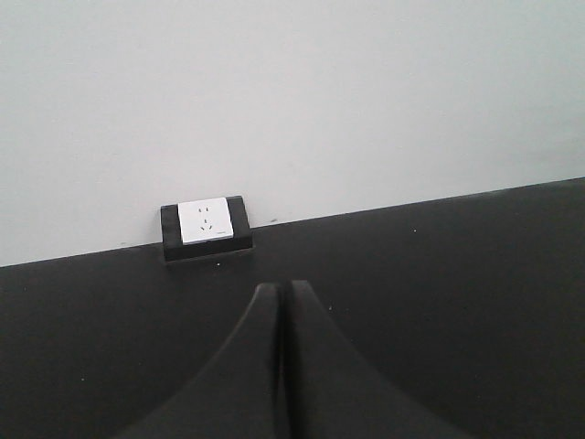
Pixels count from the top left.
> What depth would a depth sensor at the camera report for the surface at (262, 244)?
about 77.4 centimetres
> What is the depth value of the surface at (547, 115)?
about 93.2 centimetres
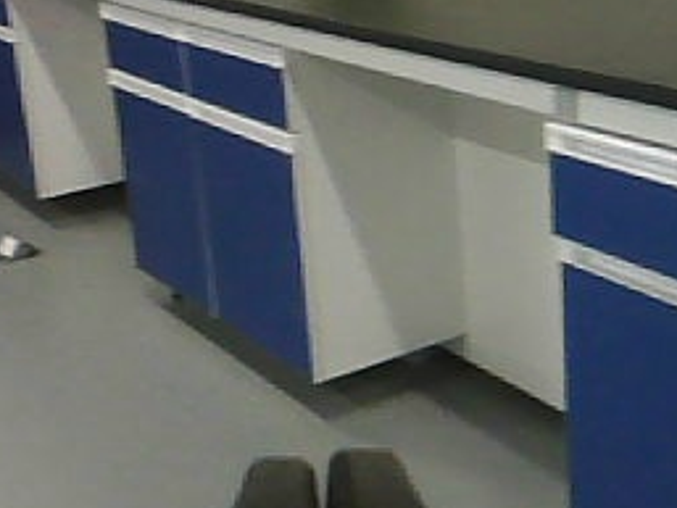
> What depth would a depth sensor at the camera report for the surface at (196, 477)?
about 214.1 centimetres
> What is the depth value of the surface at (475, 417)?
about 229.2 centimetres
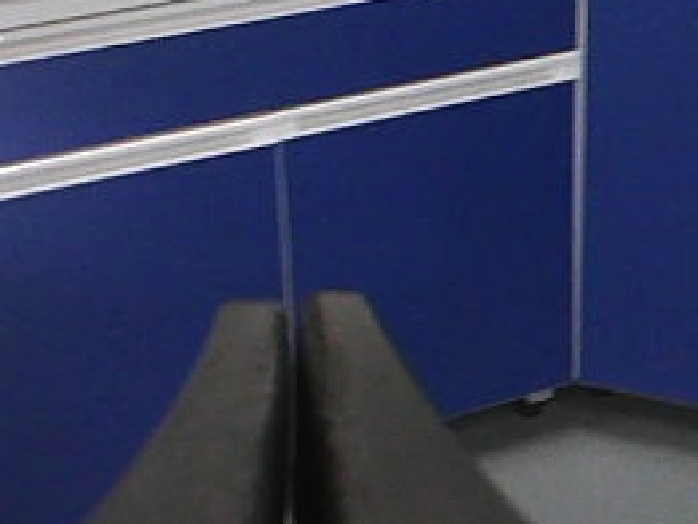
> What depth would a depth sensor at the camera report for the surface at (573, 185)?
about 169.6 centimetres
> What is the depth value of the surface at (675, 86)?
about 157.6 centimetres
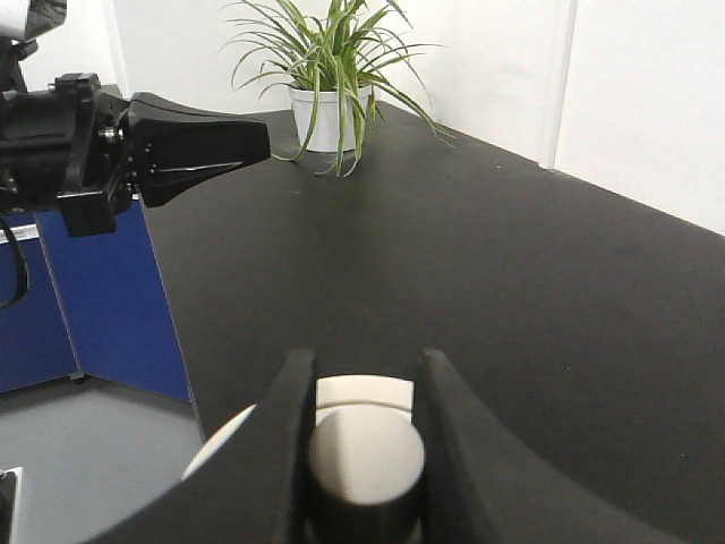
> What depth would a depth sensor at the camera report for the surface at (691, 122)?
about 81.3 centimetres
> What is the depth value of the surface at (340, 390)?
about 14.1 centimetres
